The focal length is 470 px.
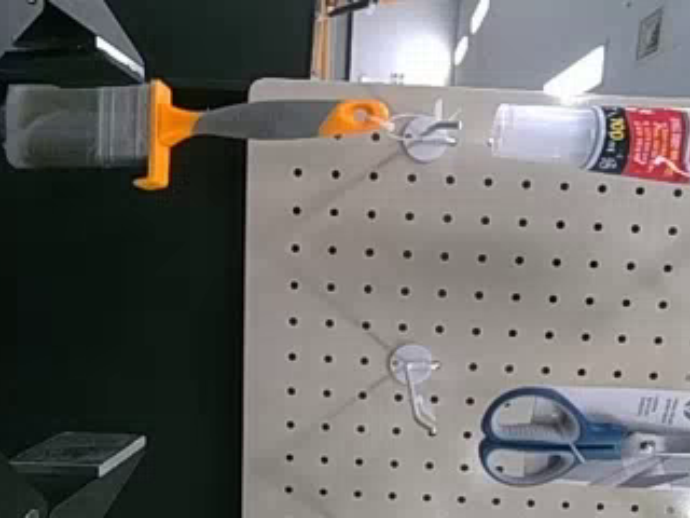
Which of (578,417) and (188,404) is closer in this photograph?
(578,417)

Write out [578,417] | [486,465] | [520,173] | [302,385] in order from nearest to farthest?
[578,417] → [486,465] → [520,173] → [302,385]

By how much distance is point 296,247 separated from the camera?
0.367 meters

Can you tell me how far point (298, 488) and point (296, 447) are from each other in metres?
0.037

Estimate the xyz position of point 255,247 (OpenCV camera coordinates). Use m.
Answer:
(-0.069, -0.009, 0.368)

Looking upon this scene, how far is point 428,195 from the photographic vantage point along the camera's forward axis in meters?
0.352

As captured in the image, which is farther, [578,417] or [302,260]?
[302,260]

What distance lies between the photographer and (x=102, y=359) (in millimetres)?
401

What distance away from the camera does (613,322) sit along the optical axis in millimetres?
352

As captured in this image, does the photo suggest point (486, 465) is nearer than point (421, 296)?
Yes

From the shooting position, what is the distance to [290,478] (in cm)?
38.9

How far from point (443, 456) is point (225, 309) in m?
0.215

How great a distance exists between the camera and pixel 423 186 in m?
0.352

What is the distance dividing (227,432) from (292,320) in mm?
121

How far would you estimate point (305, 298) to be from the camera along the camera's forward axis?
0.369 meters

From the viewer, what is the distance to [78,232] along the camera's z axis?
1.277 ft

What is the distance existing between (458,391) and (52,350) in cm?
33.8

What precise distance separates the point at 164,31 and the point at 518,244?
1.107 ft

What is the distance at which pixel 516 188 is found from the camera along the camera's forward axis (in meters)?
0.346

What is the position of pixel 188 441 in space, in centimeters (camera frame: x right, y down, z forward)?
(-13.4, 15.8, 40.9)

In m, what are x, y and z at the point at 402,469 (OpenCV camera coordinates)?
(0.047, 0.174, 0.380)

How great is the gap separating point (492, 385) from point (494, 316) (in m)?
0.057

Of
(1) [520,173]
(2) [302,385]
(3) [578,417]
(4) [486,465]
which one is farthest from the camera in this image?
(2) [302,385]
